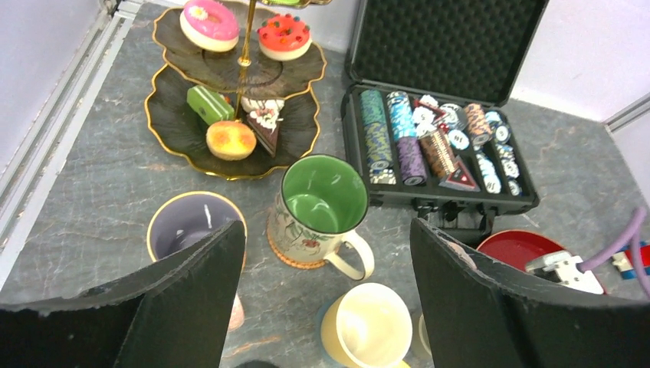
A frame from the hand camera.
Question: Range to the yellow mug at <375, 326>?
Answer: Around 355 millimeters.

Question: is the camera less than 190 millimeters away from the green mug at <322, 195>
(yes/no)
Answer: no

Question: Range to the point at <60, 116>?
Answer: Roughly 462 millimeters from the viewpoint.

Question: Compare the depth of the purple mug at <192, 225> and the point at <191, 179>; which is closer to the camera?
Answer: The purple mug at <192, 225> is closer.

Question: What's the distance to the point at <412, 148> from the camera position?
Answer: About 506 millimeters from the camera.

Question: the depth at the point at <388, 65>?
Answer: I'd estimate 579 millimeters.

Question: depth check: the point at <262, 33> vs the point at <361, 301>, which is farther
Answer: That's the point at <262, 33>.

